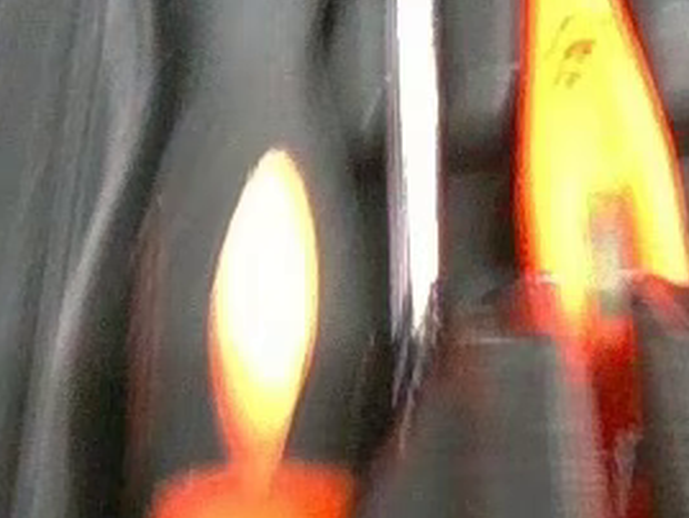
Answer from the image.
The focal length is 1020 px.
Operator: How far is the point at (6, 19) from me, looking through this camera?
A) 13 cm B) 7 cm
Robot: A
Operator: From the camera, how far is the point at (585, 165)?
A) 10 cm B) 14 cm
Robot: A
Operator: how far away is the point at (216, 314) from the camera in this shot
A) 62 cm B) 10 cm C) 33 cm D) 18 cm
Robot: B
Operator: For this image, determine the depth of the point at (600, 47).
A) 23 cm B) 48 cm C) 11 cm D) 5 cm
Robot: C
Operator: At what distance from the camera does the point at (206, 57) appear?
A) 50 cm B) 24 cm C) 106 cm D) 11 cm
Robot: D
